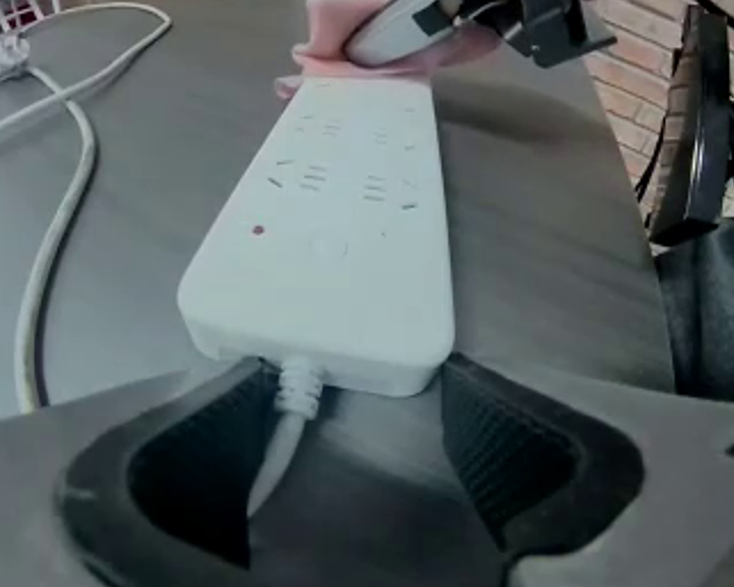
Let me know the depth of the point at (101,254).

~0.131 metres.

Can you tell if the point at (641,158) is closer to the camera than the point at (517,316)?

No.

Guess how far the point at (56,213) is from the lens.

~0.135 metres.

Tell me: the point at (524,277) or the point at (318,206), which is nearer the camera?

The point at (318,206).

how far between the point at (318,206) and the point at (85,204)

~0.128 metres.

What's the z-distance of the point at (85,204) from the camera?

~0.143 metres.

